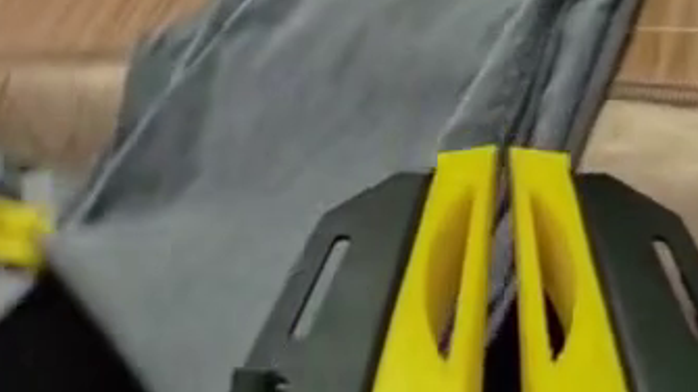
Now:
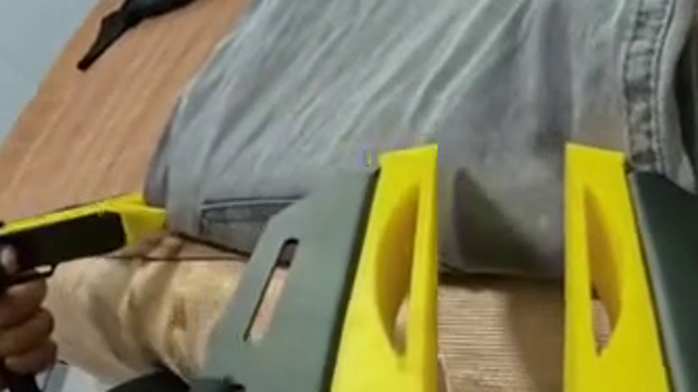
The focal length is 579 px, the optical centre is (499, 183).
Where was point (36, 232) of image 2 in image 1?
moved
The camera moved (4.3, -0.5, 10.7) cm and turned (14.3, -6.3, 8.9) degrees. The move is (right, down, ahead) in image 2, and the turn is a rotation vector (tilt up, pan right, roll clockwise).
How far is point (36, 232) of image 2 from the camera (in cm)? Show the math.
Same point in image 1: it moved, so can't triangulate
Depth by eye ≈ 30.4 cm
